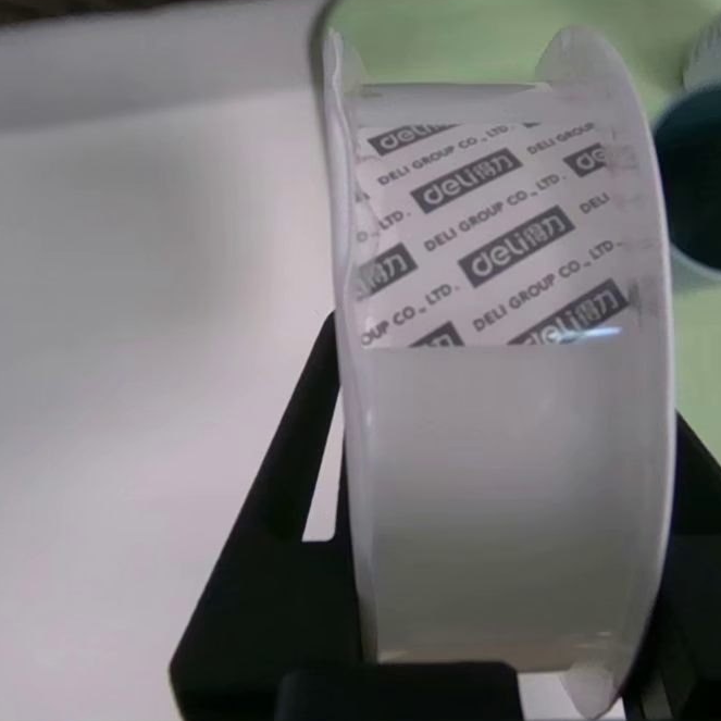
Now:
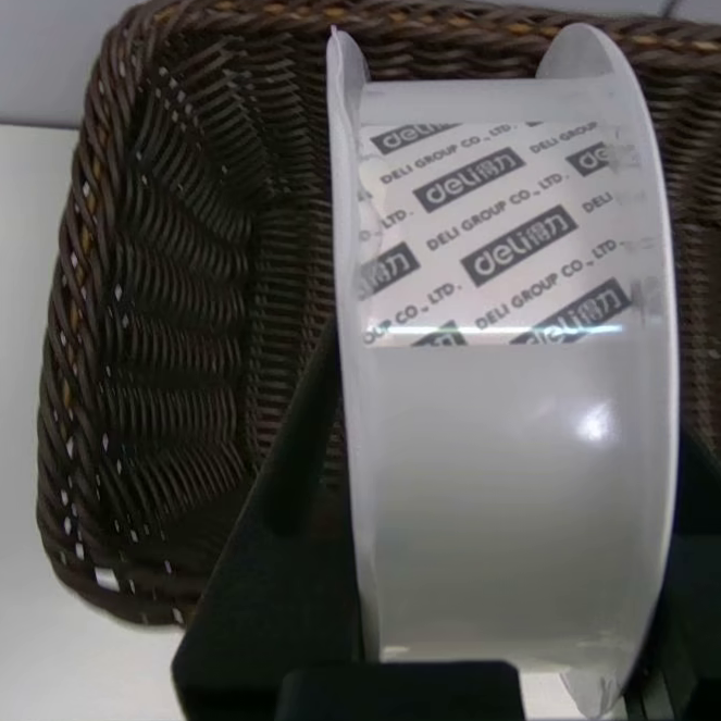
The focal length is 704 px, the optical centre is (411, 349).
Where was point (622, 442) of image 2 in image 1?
moved
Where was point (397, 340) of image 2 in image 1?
moved
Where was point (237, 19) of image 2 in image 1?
out of view
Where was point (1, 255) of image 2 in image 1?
out of view
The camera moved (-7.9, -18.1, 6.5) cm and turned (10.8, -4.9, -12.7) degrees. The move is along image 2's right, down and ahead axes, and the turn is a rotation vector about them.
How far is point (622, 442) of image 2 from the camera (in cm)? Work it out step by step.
Match in image 1: it moved, so can't triangulate
Estimated depth: about 7.5 cm
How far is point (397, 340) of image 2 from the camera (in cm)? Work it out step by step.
Match in image 1: it moved, so can't triangulate
Estimated depth: about 7.5 cm
